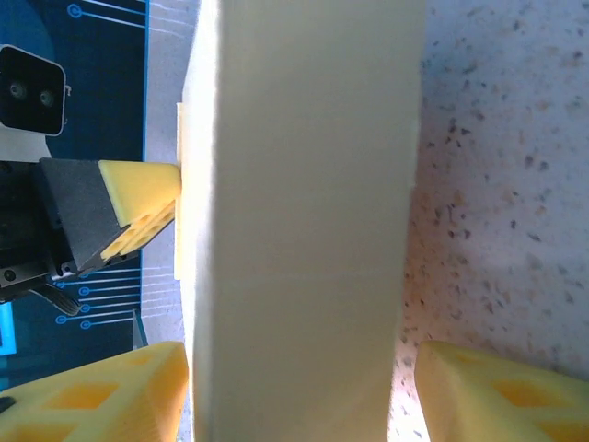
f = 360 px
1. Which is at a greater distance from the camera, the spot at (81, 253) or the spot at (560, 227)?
the spot at (81, 253)
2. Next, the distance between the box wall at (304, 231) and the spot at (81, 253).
15.9 centimetres
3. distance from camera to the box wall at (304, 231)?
6.8 centimetres
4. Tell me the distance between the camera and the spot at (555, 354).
7.7 centimetres
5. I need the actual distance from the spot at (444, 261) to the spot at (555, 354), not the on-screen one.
3.3 centimetres
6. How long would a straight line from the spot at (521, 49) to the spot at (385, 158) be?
4.4 centimetres
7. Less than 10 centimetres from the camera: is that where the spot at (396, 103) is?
yes
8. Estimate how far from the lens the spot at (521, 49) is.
8.1 centimetres
